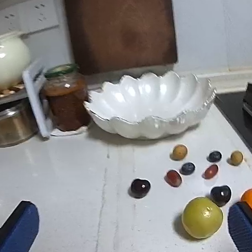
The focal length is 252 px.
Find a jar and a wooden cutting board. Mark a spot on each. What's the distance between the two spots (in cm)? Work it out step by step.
Jar: pixel (65, 102), depth ≈ 54.0 cm
Wooden cutting board: pixel (116, 0), depth ≈ 55.4 cm
Offset in the image plane ≈ 27.9 cm
Depth offset = 55.4 - 54.0 = 1.4 cm
Straight-line distance = √(offset in the image plane² + depth offset²) = √(27.9² + 1.4²) = 27.9 cm
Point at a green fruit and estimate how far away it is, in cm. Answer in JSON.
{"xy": [202, 218], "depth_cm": 26.0}
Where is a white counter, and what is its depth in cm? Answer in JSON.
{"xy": [38, 183], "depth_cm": 42.3}
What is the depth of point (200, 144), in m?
0.456
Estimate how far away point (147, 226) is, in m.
0.309
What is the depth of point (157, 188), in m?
0.373
